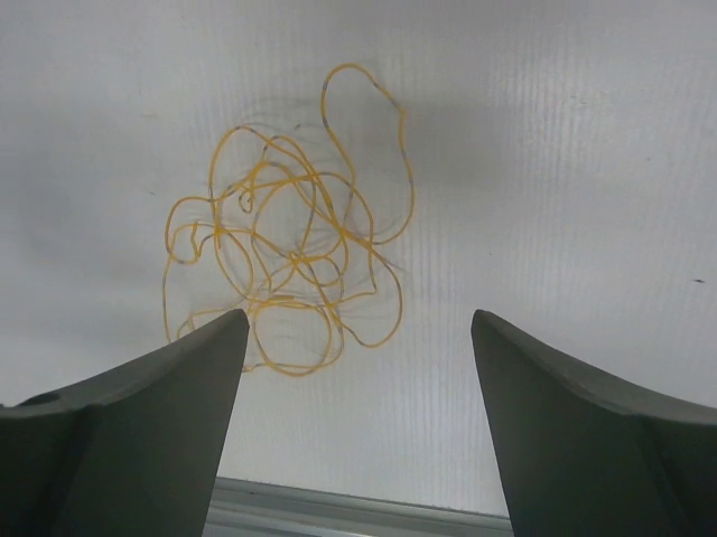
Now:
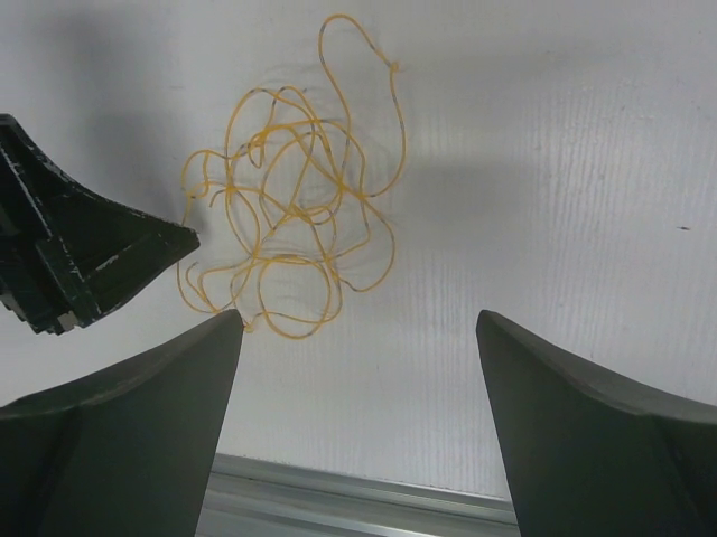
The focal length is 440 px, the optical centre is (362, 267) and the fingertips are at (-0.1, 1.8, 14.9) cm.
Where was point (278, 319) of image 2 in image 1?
[276, 357]
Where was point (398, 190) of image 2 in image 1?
[406, 239]
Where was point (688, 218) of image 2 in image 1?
[704, 272]
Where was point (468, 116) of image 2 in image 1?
[483, 165]
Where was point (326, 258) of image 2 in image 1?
[327, 303]
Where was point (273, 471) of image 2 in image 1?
[276, 489]
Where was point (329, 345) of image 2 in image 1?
[331, 382]
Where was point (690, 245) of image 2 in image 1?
[703, 295]
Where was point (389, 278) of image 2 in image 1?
[394, 325]
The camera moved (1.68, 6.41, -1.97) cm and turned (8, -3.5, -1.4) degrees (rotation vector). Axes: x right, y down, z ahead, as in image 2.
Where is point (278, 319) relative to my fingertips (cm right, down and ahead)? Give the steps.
In image 1: (276, 357)
Lens distortion: small
Corrected for the turn = (276, 357) rotated by (-8, 3.5, 1.4) degrees = (298, 420)
Parallax in y = 420 − 319 = 101 px
Pixels from centre = 420 − 267 = 153 px
Depth = (focal length × move down − pixels from centre × move ahead) ÷ parallax = (440 × 6.41 − 153 × (-1.97)) ÷ 101 = (2820.4 − (-301.41)) ÷ 101 = 3121.81 ÷ 101 = 30.9 cm
Right of the camera = (x − centre x) × depth ÷ focal length = (278 − 362) × 30.9 ÷ 440 = -5.9 cm
Down from the camera = (y − centre y) × depth ÷ focal length = (319 − 267) × 30.9 ÷ 440 = 3.7 cm
Offset = (right, down, depth) − fingertips = (-5.9, 3.7, 30.9) − (-0.1, 1.8, 14.9) = (-5.8, 1.9, 16.0) cm
Between the fingers? no
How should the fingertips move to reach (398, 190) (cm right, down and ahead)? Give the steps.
In image 1: (406, 239)
Lens distortion: small
Corrected for the turn = (406, 239) rotated by (-8, 3.5, 1.4) degrees = (433, 302)
Parallax in y = 302 − 190 = 112 px
Pixels from centre = 302 − 267 = 35 px
Depth = (focal length × move down − pixels from centre × move ahead) ÷ parallax = (440 × 6.41 − 35 × (-1.97)) ÷ 112 = (2820.4 − (-68.95)) ÷ 112 = 2889.35 ÷ 112 = 25.8 cm
Right of the camera = (x − centre x) × depth ÷ focal length = (398 − 362) × 25.8 ÷ 440 = 2.1 cm
Down from the camera = (y − centre y) × depth ÷ focal length = (190 − 267) × 25.8 ÷ 440 = -4.5 cm
Offset = (right, down, depth) − fingertips = (2.1, -4.5, 25.8) − (-0.1, 1.8, 14.9) = (2.2, -6.3, 10.9) cm
Between the fingers? no
